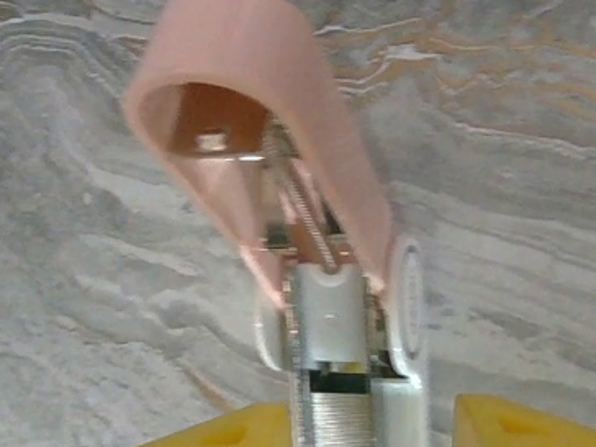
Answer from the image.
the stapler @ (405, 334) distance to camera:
4.6 inches.
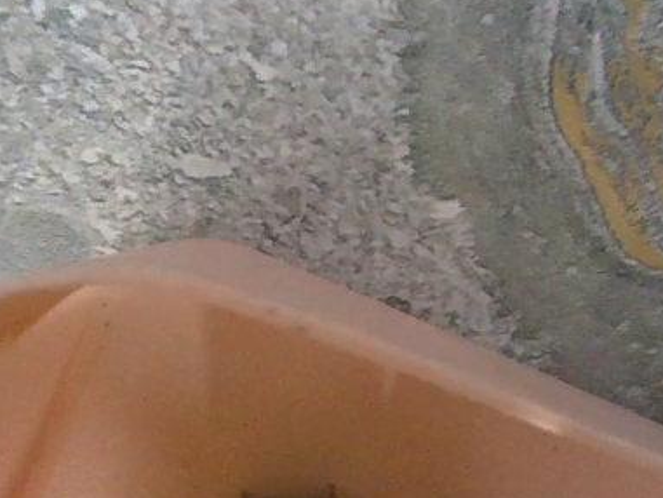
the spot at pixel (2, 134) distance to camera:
3.1 inches.
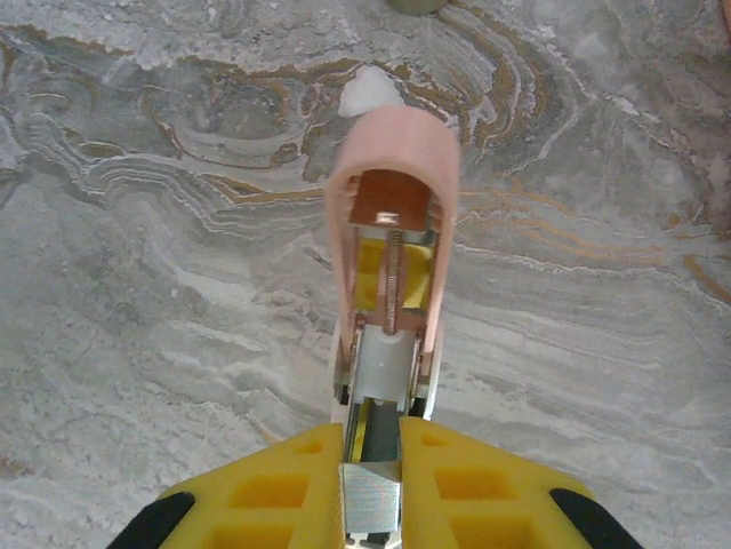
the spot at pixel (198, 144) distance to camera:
5.8 inches.
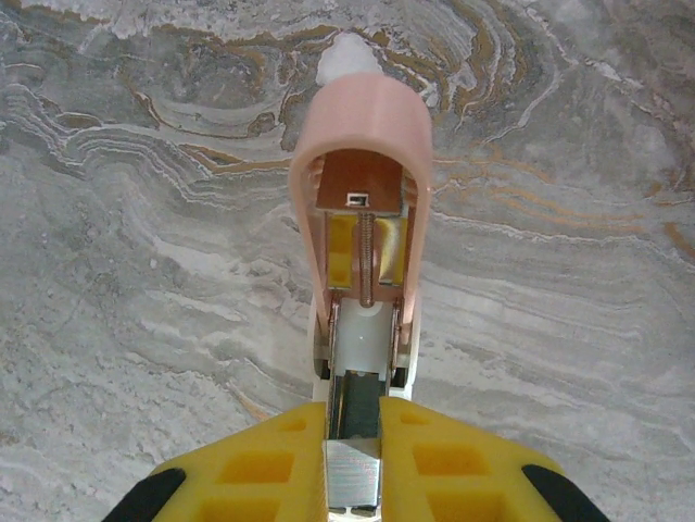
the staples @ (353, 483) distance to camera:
3.8 inches.
